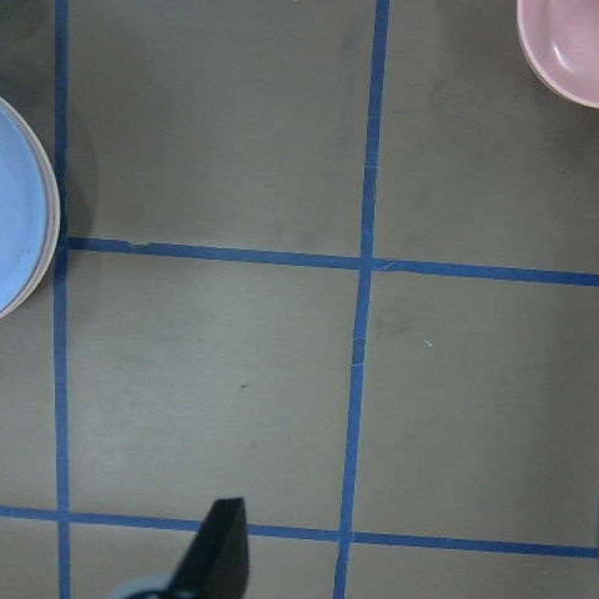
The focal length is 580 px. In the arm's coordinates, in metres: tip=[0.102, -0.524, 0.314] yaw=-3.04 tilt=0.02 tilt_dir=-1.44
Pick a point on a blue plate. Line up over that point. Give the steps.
Blue plate: at (13, 209)
Going straight down, the gripper lands at: (393, 334)
Error right in the picture ≈ -0.293 m
Error up in the picture ≈ 0.108 m
Picture right, in the arm's axes = (cos(yaw), sin(yaw)) = (cos(-3.04), sin(-3.04)) = (-0.995, -0.101)
Picture up, in the arm's axes = (-sin(yaw), cos(yaw)) = (0.101, -0.995)
Move = error right × picture right + error up × picture up = -0.293 × (-0.995, -0.101) + 0.108 × (0.101, -0.995) = (0.302, -0.078) m
New position = tip + move = (0.102, -0.524) + (0.302, -0.078) = (0.404, -0.602) m
Distance to move = √(0.302² + (-0.078)²) = 0.312 m
Already lined up (within 0.02 m)? 0.312 ≥ 0.02, so no
